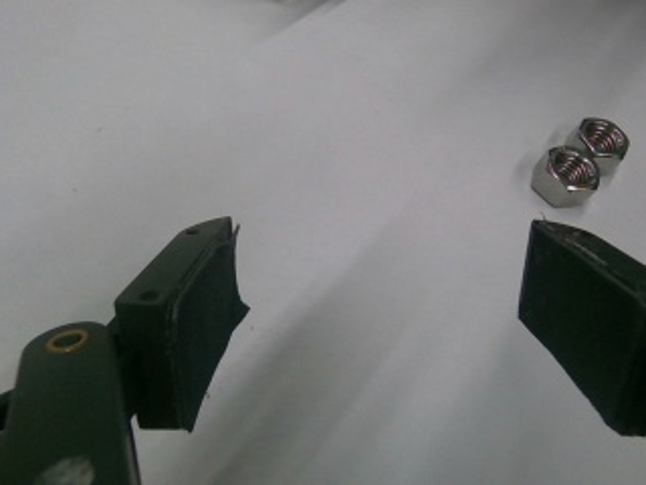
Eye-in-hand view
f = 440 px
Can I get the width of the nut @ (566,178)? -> About 22mm across.
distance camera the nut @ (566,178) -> Looks like 163mm.
